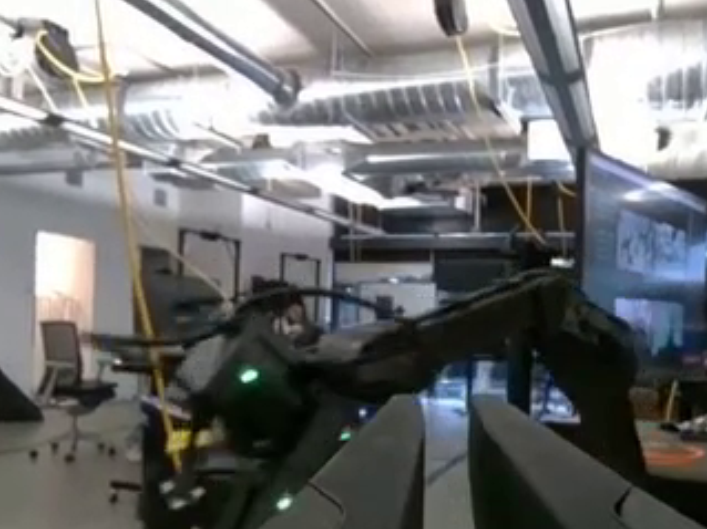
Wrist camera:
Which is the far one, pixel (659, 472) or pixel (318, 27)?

Pixel (318, 27).

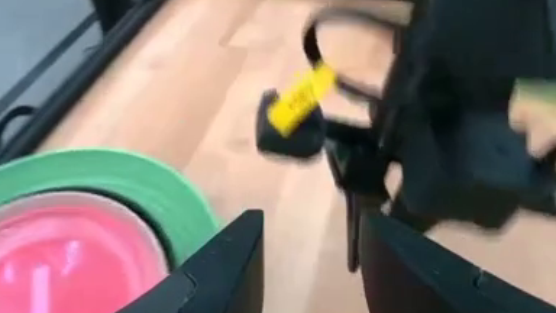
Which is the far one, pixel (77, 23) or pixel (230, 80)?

Pixel (77, 23).

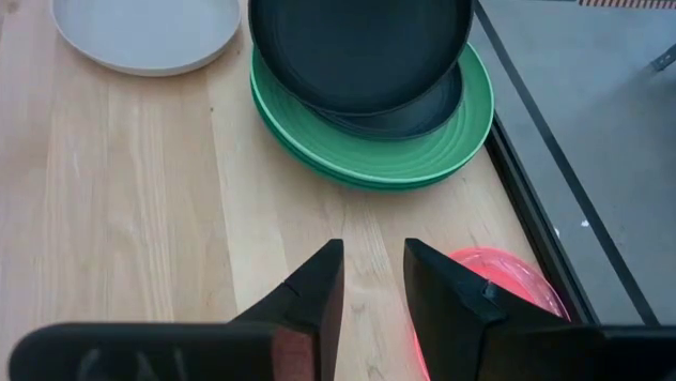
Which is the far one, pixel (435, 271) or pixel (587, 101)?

Pixel (587, 101).

